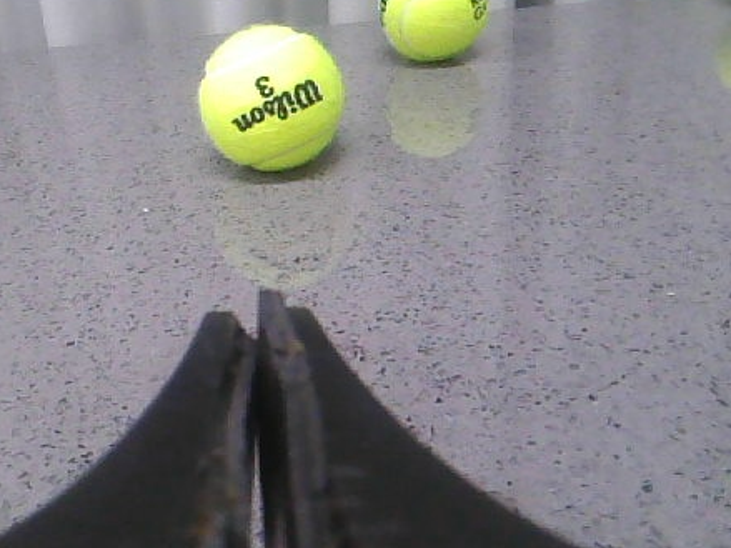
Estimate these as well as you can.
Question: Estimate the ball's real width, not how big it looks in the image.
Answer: Approx. 68 mm

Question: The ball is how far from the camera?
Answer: Approx. 359 mm

